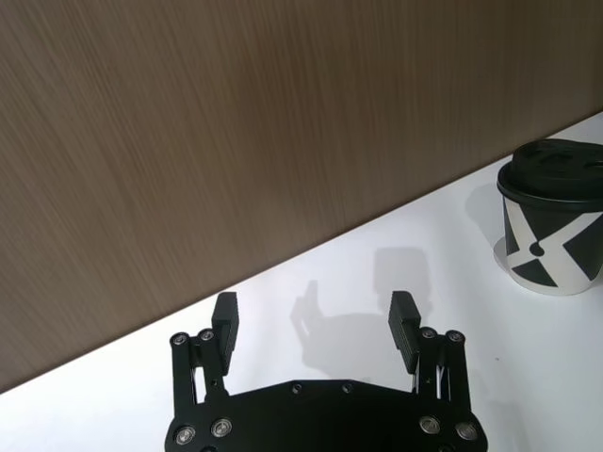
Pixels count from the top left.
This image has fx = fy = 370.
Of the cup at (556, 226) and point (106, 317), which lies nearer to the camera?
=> cup at (556, 226)
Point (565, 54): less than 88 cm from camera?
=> Yep.
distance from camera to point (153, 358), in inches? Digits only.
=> 12.1
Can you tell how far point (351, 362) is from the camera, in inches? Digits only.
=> 10.7
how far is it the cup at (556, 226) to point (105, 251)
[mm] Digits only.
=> 363
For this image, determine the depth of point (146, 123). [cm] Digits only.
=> 30.5
